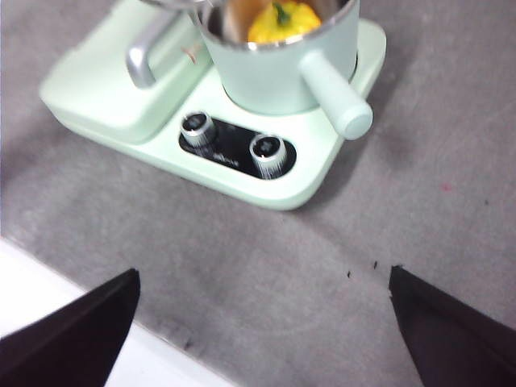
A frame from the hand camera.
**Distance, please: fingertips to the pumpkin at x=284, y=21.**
~12.0 in

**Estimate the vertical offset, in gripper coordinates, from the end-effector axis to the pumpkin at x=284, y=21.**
3.9 in up

